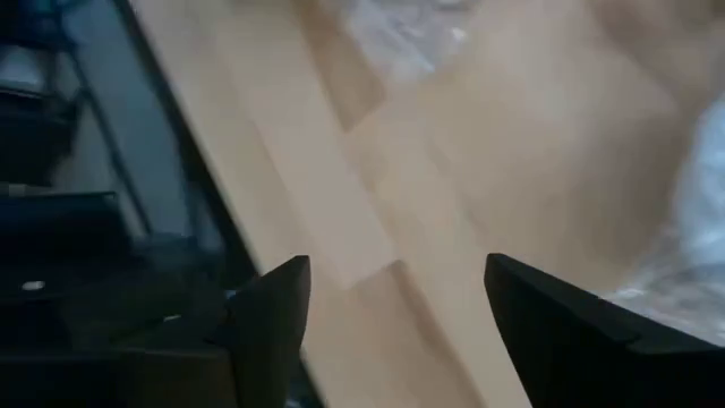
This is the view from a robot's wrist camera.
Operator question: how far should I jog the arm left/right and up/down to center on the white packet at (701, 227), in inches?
right by 3.5, then up by 0.4
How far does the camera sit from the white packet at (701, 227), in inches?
4.3
